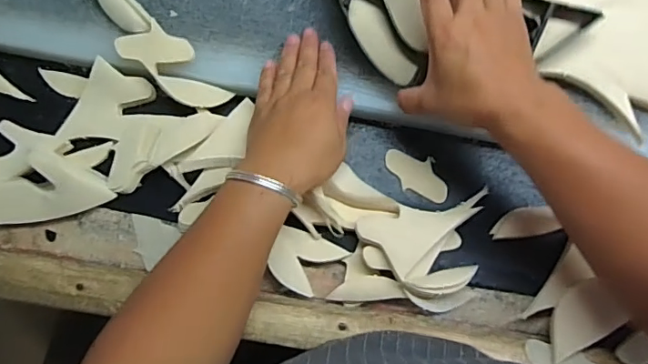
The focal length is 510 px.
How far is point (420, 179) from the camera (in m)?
0.508
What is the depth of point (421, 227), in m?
0.456
